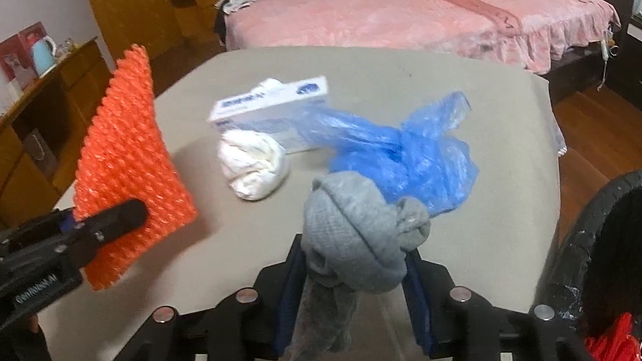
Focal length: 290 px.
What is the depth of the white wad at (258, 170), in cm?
21.8
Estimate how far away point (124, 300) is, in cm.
15.6
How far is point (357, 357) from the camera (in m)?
0.128
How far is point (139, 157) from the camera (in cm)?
13.4
